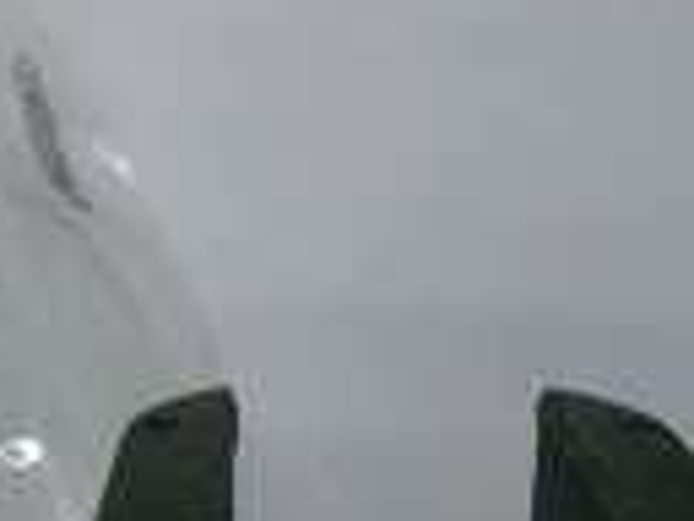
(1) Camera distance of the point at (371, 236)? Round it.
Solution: Around 19 cm.
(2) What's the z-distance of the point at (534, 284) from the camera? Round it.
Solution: Roughly 19 cm from the viewpoint.
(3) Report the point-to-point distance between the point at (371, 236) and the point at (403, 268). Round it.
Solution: Estimated: 1 cm.
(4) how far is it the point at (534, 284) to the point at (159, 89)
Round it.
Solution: The distance is about 8 cm.
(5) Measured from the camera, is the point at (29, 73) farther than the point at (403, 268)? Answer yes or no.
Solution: yes
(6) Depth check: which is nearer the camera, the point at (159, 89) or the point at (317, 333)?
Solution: The point at (317, 333), by the look of it.
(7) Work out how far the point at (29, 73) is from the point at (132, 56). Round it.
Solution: Looks like 2 cm.
